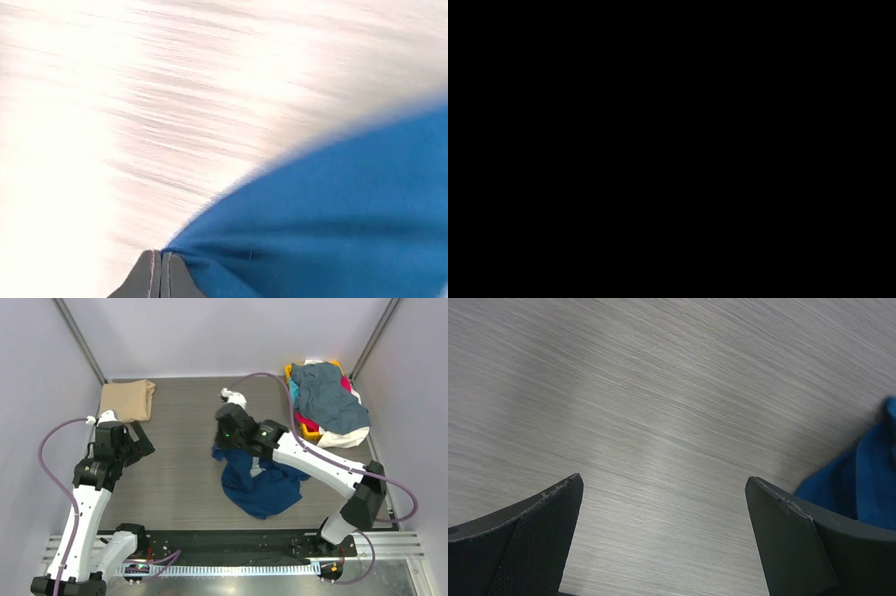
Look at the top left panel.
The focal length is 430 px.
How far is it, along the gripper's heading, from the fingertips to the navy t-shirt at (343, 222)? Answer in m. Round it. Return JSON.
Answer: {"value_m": 0.11}
